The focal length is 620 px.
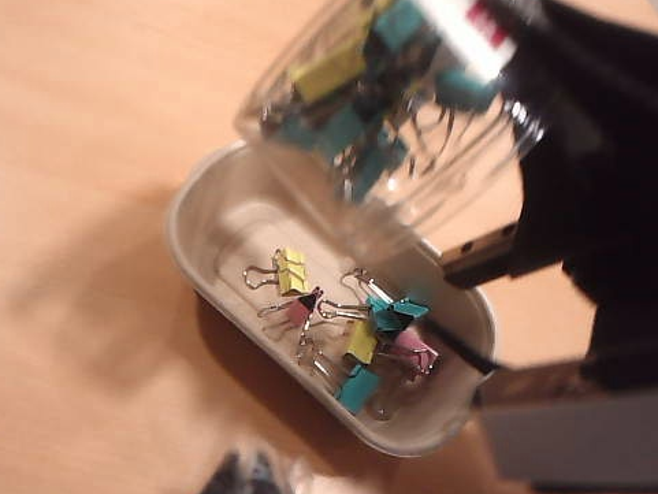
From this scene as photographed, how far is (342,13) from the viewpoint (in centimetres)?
18.3

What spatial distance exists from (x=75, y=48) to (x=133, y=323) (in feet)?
0.619

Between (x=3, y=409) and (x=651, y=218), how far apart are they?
0.287m

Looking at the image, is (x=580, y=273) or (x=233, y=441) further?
(x=233, y=441)

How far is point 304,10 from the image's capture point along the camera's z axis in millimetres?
472

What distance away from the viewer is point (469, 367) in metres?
0.345

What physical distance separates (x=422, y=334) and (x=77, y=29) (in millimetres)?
296

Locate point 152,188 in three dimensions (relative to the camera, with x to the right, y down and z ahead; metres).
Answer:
(-0.107, -0.036, 0.370)

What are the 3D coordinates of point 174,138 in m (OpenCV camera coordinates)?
(-0.098, -0.069, 0.389)

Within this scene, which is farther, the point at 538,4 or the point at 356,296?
the point at 356,296

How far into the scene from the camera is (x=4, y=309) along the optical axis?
0.315 m

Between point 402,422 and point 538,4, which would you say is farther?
point 402,422

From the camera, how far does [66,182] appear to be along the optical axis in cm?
35.4

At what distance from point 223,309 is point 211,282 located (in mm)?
53

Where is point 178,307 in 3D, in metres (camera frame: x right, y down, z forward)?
(-0.084, 0.034, 0.346)

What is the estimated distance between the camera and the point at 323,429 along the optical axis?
0.344 metres

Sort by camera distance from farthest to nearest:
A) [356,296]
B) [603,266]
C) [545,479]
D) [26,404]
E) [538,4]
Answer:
[356,296], [26,404], [603,266], [538,4], [545,479]

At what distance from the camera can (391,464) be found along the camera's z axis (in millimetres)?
349

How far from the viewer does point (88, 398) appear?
311 millimetres

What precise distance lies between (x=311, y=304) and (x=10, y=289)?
6.32 inches

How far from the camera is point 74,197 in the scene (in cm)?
35.2

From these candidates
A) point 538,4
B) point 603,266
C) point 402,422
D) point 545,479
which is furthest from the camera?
point 402,422

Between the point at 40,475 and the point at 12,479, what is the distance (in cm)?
1.2
